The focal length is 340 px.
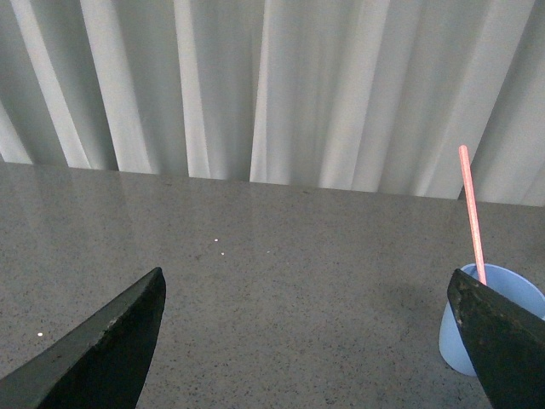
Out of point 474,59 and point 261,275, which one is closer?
point 261,275

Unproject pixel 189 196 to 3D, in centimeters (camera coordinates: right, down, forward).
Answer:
(-16.0, -2.5, 65.8)

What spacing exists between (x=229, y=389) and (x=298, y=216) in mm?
331

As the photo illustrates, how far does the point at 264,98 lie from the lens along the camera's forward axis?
0.591 meters

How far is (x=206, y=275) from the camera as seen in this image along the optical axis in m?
0.469

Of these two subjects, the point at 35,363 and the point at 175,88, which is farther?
the point at 175,88

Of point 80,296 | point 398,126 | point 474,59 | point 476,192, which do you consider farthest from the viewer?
point 476,192

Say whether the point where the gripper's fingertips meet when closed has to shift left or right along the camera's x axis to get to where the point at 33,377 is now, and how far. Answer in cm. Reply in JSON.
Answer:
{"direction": "left", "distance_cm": 5.1}

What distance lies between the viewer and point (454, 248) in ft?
1.747

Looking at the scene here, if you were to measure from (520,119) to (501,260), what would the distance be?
0.249 metres

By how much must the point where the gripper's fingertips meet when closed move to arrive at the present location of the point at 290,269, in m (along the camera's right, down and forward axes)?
(0.018, 0.064, 0.381)

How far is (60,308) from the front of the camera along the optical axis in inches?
16.30

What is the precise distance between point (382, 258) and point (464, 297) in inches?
17.10

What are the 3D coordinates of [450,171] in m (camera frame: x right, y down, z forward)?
(0.336, -0.071, 0.638)

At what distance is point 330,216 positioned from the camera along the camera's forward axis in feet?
1.992

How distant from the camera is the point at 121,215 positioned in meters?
0.598

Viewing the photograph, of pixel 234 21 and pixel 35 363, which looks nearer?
pixel 35 363

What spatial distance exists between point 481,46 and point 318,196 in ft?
1.160

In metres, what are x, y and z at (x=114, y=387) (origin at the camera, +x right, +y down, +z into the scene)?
(-0.035, 0.039, 0.074)

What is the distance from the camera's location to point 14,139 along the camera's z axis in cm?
72.8

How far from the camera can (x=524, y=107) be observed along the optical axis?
22.12 inches

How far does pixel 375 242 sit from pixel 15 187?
2.300 feet

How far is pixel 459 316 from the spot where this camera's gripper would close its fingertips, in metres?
0.045

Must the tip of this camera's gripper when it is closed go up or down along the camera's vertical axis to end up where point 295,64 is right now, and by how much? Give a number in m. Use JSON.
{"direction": "up", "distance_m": 0.263}

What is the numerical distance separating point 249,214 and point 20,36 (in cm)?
52.2

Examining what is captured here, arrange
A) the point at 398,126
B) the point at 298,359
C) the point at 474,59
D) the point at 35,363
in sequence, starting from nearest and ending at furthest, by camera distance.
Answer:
the point at 35,363 → the point at 298,359 → the point at 474,59 → the point at 398,126

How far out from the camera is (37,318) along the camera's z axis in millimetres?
401
